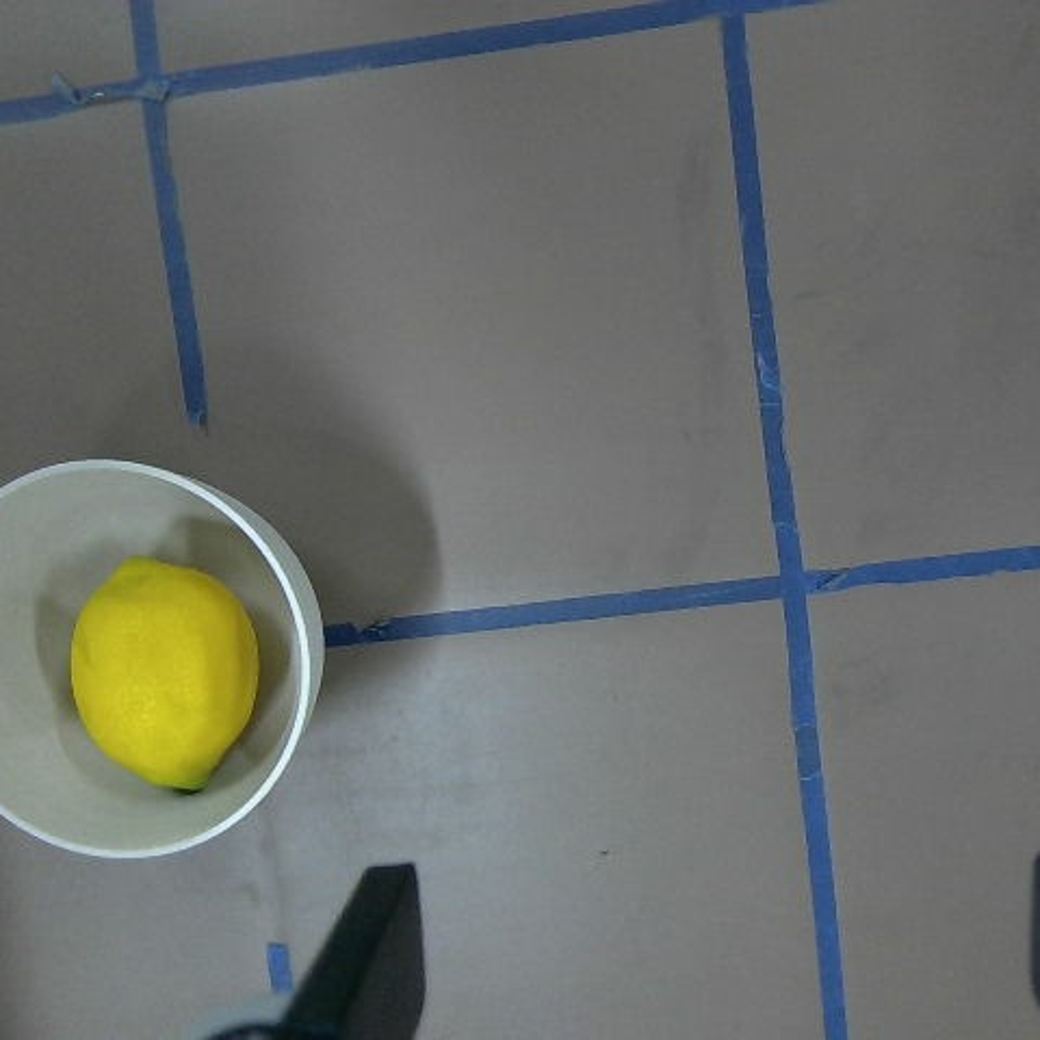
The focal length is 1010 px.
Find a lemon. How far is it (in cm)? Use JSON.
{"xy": [161, 638], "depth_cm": 38.1}
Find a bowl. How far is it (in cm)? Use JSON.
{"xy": [46, 540], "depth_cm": 40.3}
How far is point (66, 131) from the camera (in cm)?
42.2
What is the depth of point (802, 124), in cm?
40.8
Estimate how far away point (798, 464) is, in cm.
42.2
